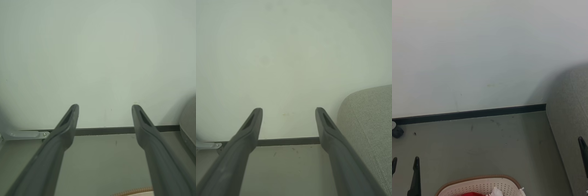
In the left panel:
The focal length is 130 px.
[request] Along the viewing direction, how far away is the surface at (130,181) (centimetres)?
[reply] approx. 53.4 centimetres
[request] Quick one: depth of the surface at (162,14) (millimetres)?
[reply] approx. 465 millimetres
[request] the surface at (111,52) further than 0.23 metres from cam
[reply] yep
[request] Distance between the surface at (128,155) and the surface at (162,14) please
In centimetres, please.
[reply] approx. 62.8 centimetres
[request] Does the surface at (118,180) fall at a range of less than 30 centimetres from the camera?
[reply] nope
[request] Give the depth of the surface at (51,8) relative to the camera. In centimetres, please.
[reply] approx. 44.5 centimetres
